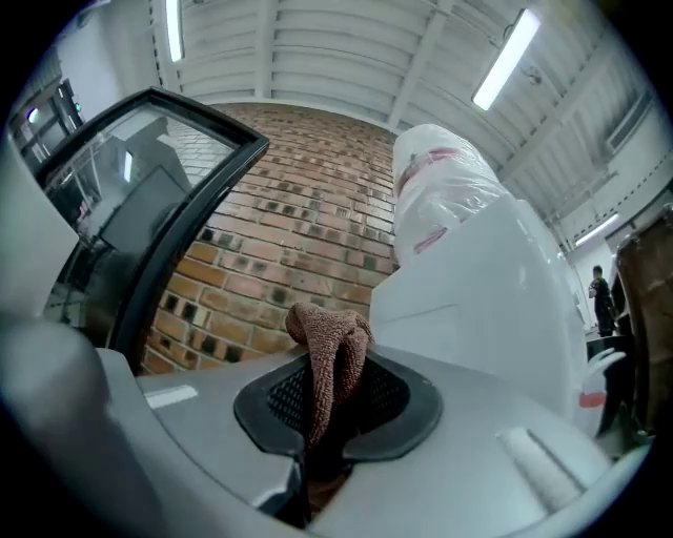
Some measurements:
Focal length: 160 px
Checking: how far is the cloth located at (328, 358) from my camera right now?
Approximately 0.076 metres.
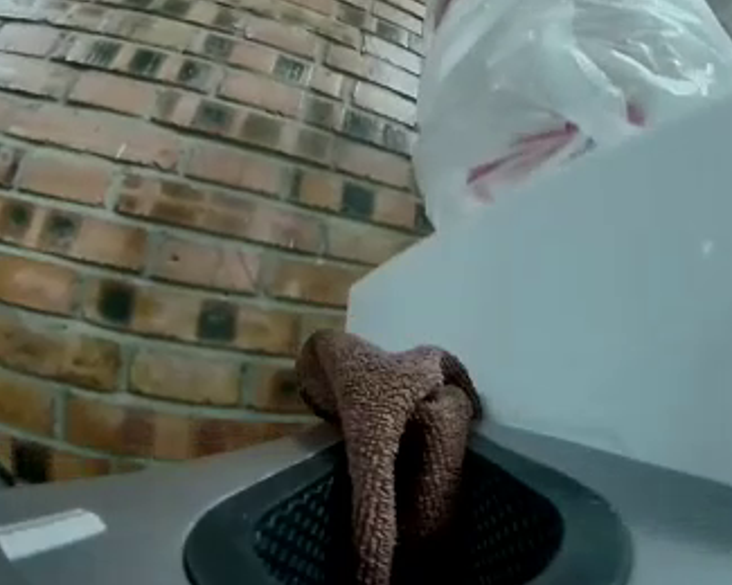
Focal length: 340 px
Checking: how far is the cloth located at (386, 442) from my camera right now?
Approximately 0.081 metres.
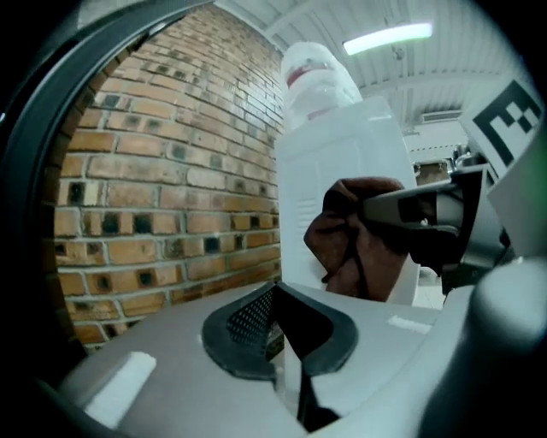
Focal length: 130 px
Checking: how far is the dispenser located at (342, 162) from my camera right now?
Approximately 0.208 metres.
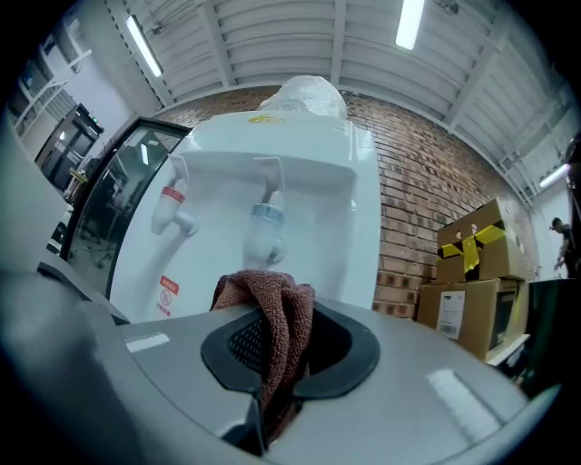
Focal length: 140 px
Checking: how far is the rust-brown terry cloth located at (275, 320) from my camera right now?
Approximately 0.066 metres.
